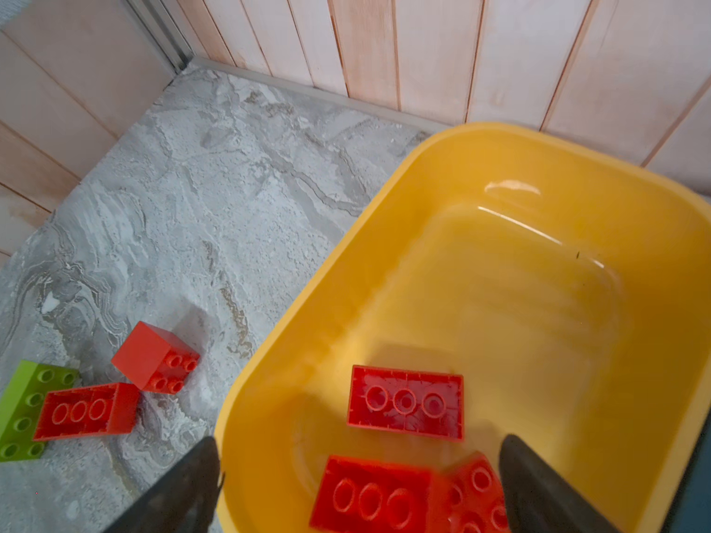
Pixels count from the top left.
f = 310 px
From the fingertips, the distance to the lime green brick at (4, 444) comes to 28.3 centimeters.
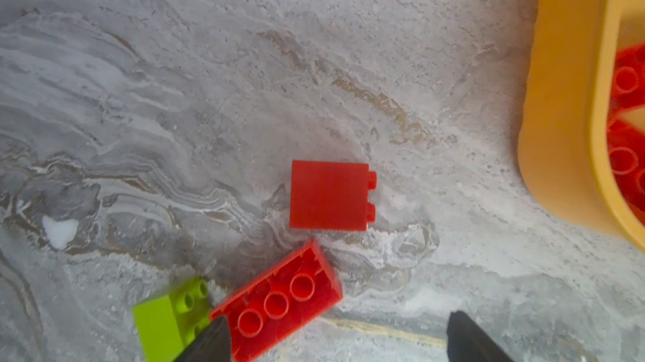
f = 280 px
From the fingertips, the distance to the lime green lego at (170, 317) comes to 9.1 centimeters.
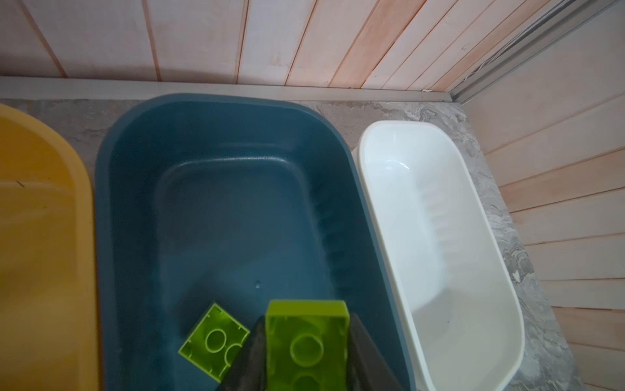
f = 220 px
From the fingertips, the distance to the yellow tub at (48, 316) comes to 15.8 centimeters.
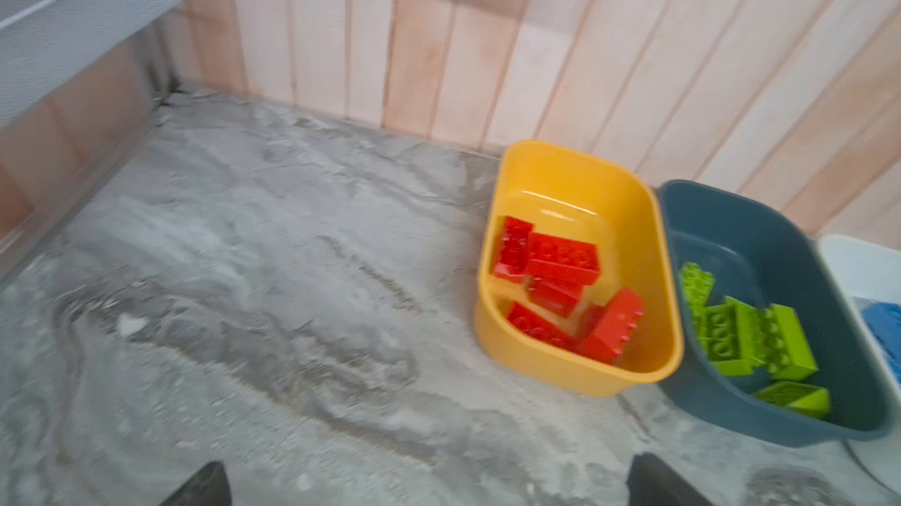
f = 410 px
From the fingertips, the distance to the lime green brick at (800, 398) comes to 40.0 centimeters.
